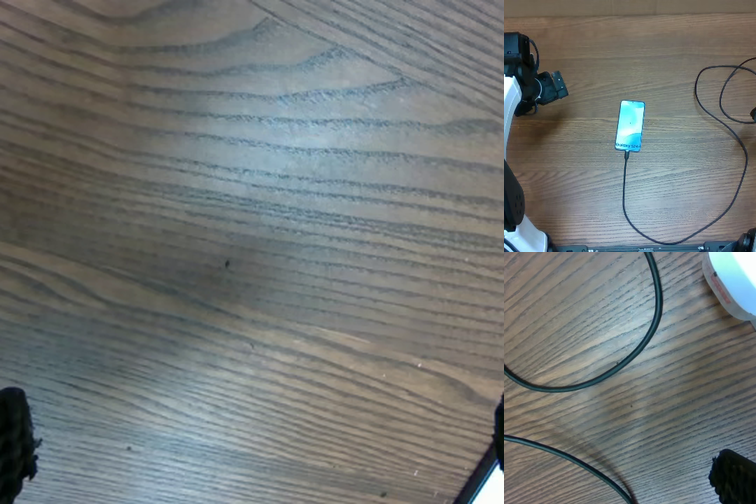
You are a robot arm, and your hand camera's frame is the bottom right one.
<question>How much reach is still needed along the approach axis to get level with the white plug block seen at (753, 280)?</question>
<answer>Close to 35 millimetres.</answer>
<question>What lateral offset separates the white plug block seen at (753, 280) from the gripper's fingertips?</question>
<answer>Just about 63 millimetres right.</answer>
